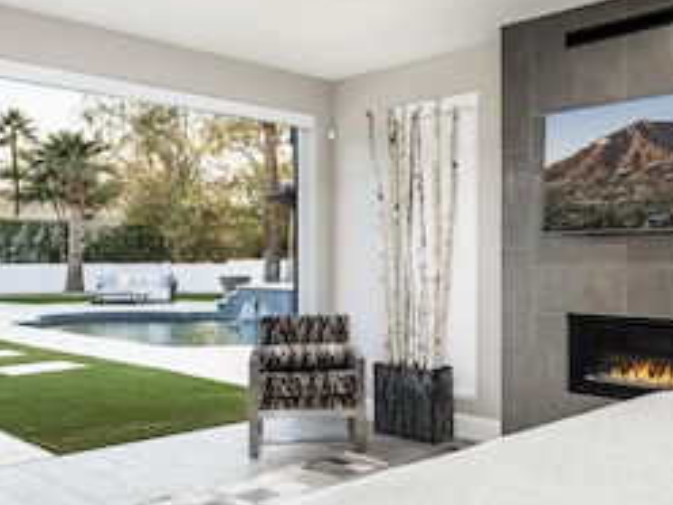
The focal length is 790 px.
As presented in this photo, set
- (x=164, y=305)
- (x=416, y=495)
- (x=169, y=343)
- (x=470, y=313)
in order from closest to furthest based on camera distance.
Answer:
1. (x=416, y=495)
2. (x=470, y=313)
3. (x=169, y=343)
4. (x=164, y=305)

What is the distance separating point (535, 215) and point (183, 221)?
47.4 feet

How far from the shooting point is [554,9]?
4.60 metres

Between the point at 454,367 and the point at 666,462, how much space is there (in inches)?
150

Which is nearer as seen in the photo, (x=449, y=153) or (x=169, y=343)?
(x=449, y=153)

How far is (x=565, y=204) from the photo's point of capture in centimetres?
457

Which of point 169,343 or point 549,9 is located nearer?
point 549,9

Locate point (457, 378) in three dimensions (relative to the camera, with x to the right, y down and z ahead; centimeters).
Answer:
(86, 88, 546)

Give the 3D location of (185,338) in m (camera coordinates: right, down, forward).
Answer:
(-2.21, 1.29, 11.99)

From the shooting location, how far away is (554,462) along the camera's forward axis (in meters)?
1.73

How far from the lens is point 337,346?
5215 millimetres

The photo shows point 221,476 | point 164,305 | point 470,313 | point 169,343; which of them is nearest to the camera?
point 221,476

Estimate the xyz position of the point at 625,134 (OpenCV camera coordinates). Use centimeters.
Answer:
(162, -66, 431)

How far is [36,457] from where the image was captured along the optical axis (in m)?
4.82

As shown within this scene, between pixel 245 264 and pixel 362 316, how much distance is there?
1119 centimetres

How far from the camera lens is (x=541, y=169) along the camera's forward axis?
4.76 m

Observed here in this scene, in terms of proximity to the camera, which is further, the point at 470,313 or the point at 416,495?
the point at 470,313

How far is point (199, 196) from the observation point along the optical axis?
59.4 feet

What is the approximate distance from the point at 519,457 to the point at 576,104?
324 centimetres

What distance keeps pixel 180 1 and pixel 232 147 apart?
12.8m

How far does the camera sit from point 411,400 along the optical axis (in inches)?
207

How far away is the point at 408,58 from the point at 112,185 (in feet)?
46.4

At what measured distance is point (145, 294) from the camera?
16560 mm
